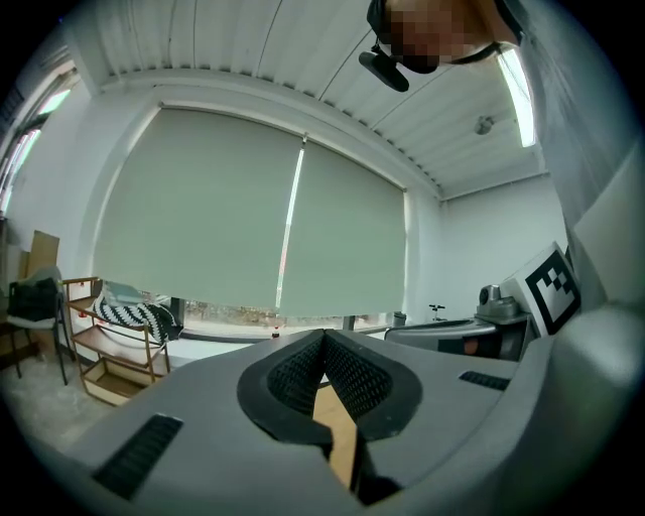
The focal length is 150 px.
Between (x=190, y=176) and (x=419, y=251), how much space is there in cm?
296.9

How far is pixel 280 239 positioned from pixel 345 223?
2.554ft

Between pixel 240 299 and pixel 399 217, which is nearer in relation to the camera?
pixel 240 299

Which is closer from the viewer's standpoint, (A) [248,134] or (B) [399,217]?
(A) [248,134]

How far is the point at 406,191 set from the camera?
95.29 inches

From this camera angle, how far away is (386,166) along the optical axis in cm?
201.5

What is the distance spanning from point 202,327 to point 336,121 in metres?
2.63

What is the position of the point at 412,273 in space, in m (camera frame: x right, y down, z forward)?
(1.397, 0.293, 2.169)

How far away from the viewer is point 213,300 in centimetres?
105.9

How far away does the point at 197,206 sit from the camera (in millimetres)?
1040

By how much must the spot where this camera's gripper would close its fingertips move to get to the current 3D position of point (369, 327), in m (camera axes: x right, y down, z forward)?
(0.657, 0.991, 1.916)

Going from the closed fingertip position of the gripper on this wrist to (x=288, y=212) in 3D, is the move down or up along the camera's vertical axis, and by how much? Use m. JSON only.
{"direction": "up", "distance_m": 0.472}

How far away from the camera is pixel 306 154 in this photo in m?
1.57

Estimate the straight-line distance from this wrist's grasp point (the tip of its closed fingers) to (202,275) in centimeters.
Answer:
136.1

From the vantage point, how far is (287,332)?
1496 mm

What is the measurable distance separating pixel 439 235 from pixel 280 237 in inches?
117.88

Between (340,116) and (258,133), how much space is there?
99.9 centimetres

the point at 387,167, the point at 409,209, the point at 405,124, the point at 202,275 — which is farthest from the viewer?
the point at 409,209

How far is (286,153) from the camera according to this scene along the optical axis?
145.5cm

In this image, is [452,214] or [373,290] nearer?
[373,290]

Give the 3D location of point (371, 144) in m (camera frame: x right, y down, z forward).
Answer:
(0.652, -1.503, 1.748)

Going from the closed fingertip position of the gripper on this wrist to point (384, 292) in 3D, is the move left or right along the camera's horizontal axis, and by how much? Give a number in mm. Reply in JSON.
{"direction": "right", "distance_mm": 832}

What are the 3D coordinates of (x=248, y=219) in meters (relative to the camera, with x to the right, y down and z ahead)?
(-0.664, -0.318, 1.249)

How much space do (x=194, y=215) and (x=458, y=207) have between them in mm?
4205

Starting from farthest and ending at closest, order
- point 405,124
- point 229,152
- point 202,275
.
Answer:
point 405,124 → point 229,152 → point 202,275

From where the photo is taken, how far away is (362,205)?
1893mm

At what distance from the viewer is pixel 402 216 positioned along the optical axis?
2.33 meters
